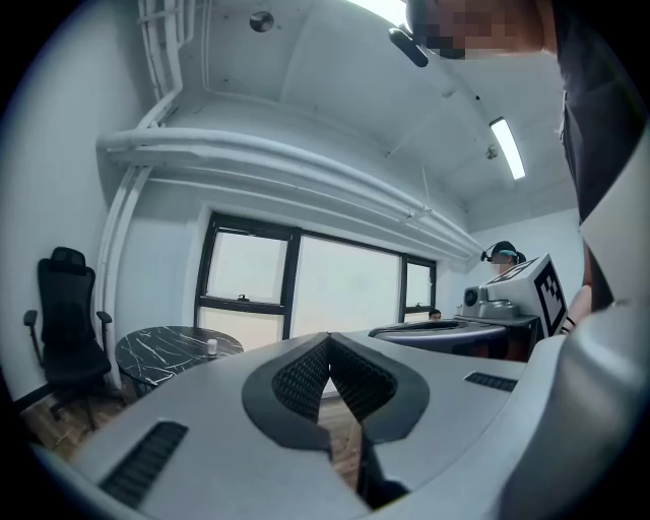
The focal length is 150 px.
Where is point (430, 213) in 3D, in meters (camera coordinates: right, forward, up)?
(1.054, 1.352, 0.468)

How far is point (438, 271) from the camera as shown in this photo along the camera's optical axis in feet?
8.120

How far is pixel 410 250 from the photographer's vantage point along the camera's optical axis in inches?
80.04

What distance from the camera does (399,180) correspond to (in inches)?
72.74

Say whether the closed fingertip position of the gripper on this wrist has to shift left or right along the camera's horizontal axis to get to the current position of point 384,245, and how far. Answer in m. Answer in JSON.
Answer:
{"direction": "right", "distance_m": 0.751}

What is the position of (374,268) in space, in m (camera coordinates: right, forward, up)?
(0.648, 2.010, -0.118)

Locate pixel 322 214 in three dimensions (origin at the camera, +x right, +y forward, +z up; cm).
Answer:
(-3.5, 147.7, 44.5)

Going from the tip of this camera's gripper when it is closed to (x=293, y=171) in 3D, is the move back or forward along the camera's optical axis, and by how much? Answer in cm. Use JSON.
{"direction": "forward", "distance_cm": 93.8}

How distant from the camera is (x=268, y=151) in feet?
2.715

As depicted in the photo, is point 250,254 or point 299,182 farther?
point 250,254

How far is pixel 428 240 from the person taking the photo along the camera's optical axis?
2.061 metres

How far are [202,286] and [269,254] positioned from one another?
74.4 centimetres

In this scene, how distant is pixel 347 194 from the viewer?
1250mm

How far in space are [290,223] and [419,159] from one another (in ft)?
7.350

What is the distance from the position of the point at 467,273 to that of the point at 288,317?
3.628 metres

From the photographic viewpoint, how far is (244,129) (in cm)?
112.8

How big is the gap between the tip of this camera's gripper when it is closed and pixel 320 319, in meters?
1.657

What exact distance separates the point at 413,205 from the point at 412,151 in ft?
4.379

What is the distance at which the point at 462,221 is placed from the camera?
8.438 feet

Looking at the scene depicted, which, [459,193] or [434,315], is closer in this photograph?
[434,315]

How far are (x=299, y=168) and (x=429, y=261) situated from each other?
2.588m

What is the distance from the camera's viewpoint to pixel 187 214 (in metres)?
1.009

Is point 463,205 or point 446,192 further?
point 463,205

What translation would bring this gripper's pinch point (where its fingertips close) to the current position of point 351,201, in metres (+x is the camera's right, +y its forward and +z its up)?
(0.228, 1.229, 0.585)

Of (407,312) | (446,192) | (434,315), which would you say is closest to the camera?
(434,315)

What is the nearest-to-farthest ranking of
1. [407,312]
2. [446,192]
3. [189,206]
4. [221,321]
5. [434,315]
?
1. [189,206]
2. [221,321]
3. [434,315]
4. [407,312]
5. [446,192]

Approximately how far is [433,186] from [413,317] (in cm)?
226.6
